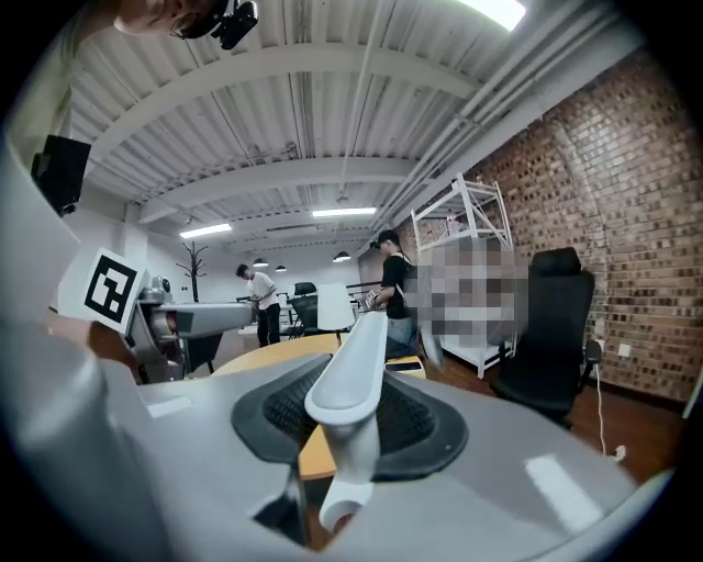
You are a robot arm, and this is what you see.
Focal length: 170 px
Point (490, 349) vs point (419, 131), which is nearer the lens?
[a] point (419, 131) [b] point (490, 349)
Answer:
[b]
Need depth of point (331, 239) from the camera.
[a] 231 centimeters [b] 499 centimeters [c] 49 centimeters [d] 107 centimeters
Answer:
[b]
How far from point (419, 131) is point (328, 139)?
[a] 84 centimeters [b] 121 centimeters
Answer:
[b]
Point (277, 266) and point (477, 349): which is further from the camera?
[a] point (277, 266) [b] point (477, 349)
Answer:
[a]
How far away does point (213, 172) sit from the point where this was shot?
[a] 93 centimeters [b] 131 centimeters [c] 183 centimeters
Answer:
[c]
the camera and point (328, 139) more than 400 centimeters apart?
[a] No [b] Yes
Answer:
[a]
